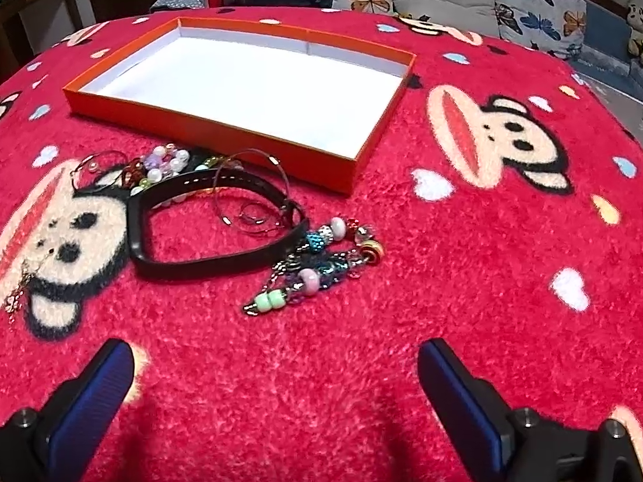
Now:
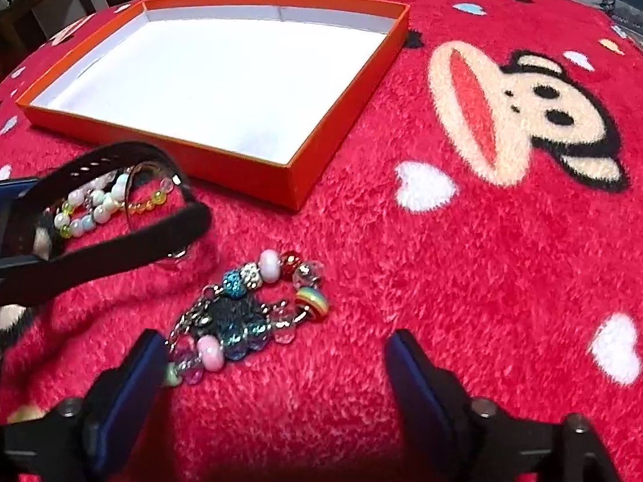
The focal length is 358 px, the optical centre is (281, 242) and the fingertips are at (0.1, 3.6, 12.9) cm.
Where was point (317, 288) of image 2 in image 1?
[374, 241]
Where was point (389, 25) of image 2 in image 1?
[402, 70]
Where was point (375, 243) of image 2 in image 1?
[404, 218]
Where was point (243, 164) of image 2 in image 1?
[319, 156]
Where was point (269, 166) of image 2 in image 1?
[340, 159]
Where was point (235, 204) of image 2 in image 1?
[300, 189]
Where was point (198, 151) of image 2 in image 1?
[282, 145]
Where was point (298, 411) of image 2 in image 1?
[374, 318]
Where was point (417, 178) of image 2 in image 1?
[427, 180]
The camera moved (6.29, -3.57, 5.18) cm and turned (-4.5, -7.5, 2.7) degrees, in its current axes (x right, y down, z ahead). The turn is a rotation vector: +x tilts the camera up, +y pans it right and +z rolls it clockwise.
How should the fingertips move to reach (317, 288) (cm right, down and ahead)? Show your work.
In image 1: (374, 241)
Lens distortion: small
Corrected for the turn = (374, 241) rotated by (4.5, 7.5, -2.7) degrees = (426, 206)
Parallax in x = 426 - 317 = 109 px
Pixels from centre = 426 - 281 = 145 px
Depth = (focal length · move right - pixels from centre · move ahead) / parallax = (358 · 6.29 - 145 · 5.18) / 109 = (2251.82 - 751.1) / 109 = 1500.72 / 109 = 13.8 cm
Right of the camera = (x - centre x) · depth / focal length = (317 - 281) · 13.8 / 358 = 1.4 cm
Down from the camera = (y - centre y) · depth / focal length = (288 - 242) · 13.8 / 358 = 1.8 cm
From the fingertips = (right, down, depth) - fingertips = (1.4, 1.8, 13.8) - (0.1, 3.6, 12.9) = (1.3, -1.8, 0.9) cm
Would the fingertips close on that exact spot? maybe
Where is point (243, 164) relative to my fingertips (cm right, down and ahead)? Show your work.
In image 1: (319, 156)
Lens distortion: small
Corrected for the turn = (319, 156) rotated by (4.5, 7.5, -2.7) degrees = (364, 120)
Parallax in x = 364 - 243 = 121 px
Pixels from centre = 364 - 281 = 83 px
Depth = (focal length · move right - pixels from centre · move ahead) / parallax = (358 · 6.29 - 83 · 5.18) / 121 = (2251.82 - 429.94) / 121 = 1821.88 / 121 = 15.1 cm
Right of the camera = (x - centre x) · depth / focal length = (243 - 281) · 15.1 / 358 = -1.6 cm
Down from the camera = (y - centre y) · depth / focal length = (164 - 242) · 15.1 / 358 = -3.3 cm
From the fingertips = (right, down, depth) - fingertips = (-1.6, -3.3, 15.1) - (0.1, 3.6, 12.9) = (-1.7, -6.9, 2.2) cm
Would the fingertips close on that exact spot? no
